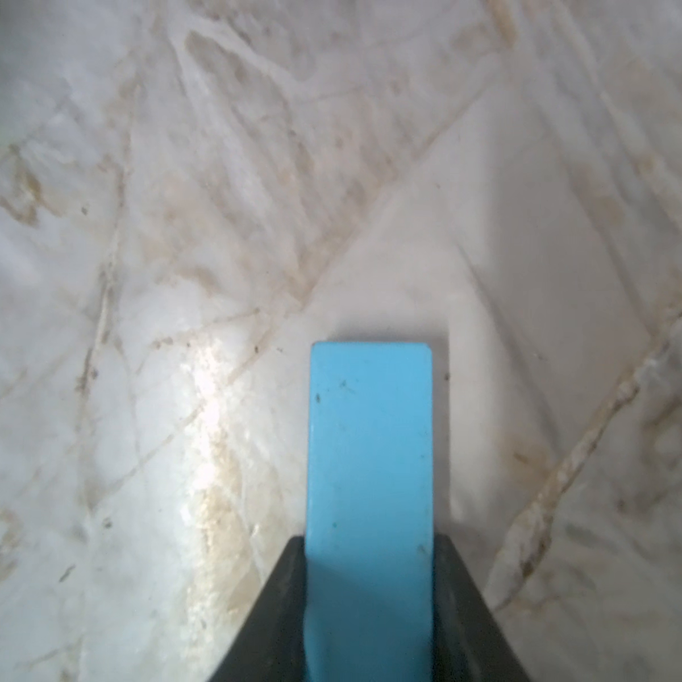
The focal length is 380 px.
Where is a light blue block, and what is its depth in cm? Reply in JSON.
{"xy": [371, 432], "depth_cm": 8.7}
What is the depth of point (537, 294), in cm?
10.4
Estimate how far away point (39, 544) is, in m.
0.098
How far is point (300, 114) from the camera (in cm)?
10.9
